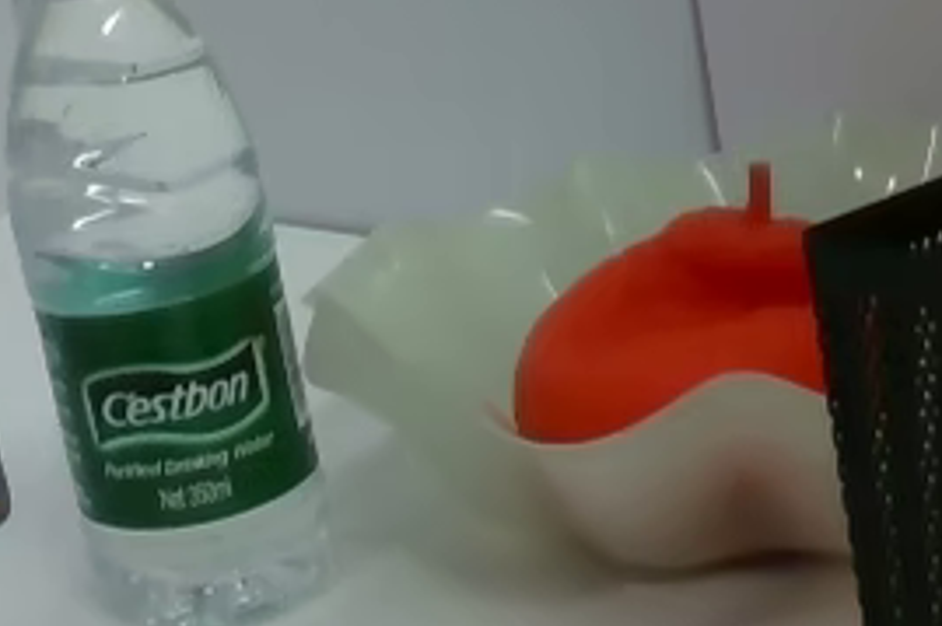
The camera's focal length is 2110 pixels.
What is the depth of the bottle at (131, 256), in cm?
49.1
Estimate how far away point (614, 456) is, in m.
0.435
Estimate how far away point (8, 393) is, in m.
0.715
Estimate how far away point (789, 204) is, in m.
0.604
